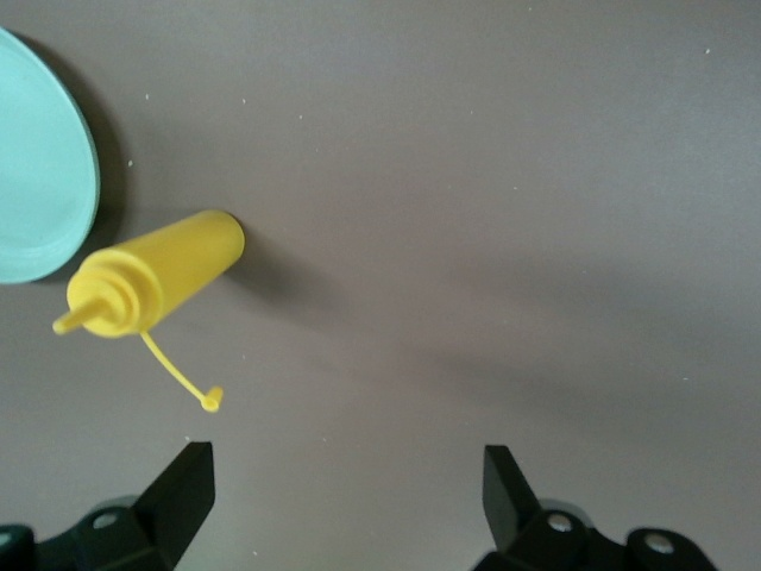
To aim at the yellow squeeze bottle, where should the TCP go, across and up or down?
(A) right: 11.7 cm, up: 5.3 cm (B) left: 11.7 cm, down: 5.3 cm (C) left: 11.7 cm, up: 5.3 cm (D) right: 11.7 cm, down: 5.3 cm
(C) left: 11.7 cm, up: 5.3 cm
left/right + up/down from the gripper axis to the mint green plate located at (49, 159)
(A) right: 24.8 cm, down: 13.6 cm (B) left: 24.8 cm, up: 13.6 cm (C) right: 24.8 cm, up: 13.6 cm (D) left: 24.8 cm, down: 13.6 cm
(B) left: 24.8 cm, up: 13.6 cm
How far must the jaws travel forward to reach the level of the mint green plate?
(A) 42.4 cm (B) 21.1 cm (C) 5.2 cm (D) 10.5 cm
(B) 21.1 cm
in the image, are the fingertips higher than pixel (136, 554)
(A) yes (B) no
(A) yes
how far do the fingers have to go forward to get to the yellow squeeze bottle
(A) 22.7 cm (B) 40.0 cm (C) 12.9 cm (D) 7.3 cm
(D) 7.3 cm
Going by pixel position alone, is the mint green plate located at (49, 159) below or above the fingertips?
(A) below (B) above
(B) above
